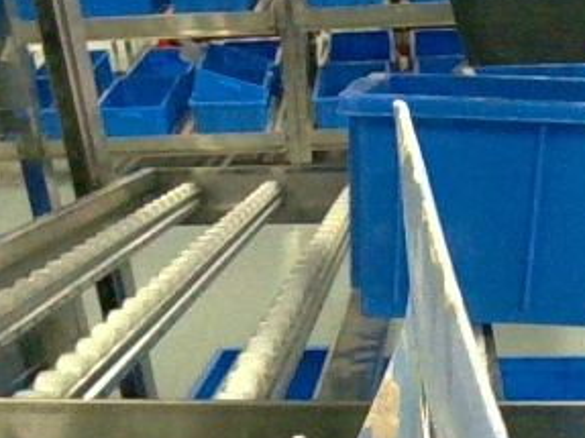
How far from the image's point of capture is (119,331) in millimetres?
758

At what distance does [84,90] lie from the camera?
1250 mm

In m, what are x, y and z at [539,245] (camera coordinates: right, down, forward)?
(0.186, 0.020, 0.607)

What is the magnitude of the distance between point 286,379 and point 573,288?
9.38 inches

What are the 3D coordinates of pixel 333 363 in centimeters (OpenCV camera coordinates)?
(3.0, 10.6, 59.1)

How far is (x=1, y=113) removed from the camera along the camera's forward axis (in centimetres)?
125.2

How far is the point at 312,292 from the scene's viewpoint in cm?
83.9

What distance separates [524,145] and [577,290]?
0.122 metres

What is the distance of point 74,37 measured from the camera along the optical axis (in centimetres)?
121.3

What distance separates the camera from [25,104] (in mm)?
1273

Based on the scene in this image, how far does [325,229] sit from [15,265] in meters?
0.376

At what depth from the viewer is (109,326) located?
0.756 meters

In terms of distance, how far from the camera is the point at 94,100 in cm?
126.8

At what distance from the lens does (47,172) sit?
1.329m

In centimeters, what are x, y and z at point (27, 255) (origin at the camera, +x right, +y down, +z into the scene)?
(-32.3, 4.8, 104.3)
